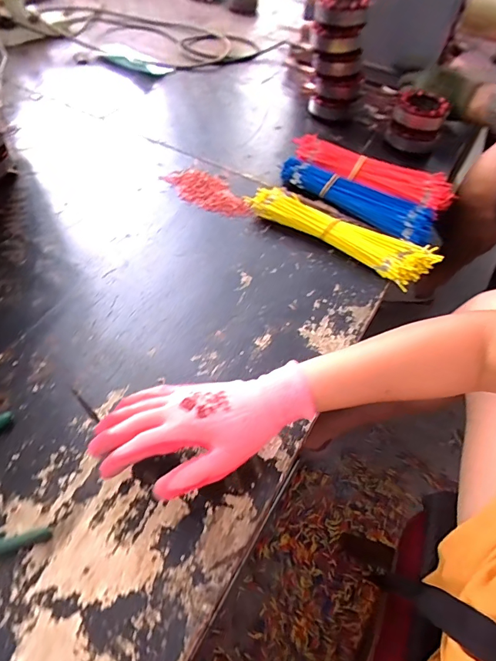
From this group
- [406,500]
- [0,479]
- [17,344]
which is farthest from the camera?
[406,500]

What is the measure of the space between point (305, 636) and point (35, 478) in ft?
2.130

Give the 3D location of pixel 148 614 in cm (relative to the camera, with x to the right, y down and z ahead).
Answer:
(-7.7, 21.9, 32.8)

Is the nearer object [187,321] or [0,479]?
[0,479]

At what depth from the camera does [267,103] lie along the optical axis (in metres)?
0.845

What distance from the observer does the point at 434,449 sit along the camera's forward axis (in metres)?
1.008

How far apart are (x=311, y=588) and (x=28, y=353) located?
69.5 cm

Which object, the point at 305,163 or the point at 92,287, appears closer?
the point at 92,287

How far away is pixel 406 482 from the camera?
3.169ft

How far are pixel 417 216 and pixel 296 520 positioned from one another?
644 millimetres

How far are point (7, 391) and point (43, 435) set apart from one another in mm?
69

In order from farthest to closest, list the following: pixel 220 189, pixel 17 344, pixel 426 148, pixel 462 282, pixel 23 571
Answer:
pixel 462 282, pixel 426 148, pixel 220 189, pixel 17 344, pixel 23 571

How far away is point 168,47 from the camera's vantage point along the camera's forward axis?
98.2 cm

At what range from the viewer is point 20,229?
0.599 metres

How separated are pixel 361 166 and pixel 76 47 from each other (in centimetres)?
70.3

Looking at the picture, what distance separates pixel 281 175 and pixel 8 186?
0.419 m

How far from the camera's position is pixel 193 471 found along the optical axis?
34.3cm

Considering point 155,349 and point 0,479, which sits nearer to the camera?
point 0,479

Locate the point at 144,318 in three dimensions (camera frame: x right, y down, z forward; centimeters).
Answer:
(-12.4, -1.4, 51.3)

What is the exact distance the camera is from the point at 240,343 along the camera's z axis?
19.45 inches

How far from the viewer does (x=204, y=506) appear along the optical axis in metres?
0.380

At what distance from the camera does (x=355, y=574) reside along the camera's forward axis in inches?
33.19

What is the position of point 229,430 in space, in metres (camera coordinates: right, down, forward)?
(-0.015, 0.082, 0.347)
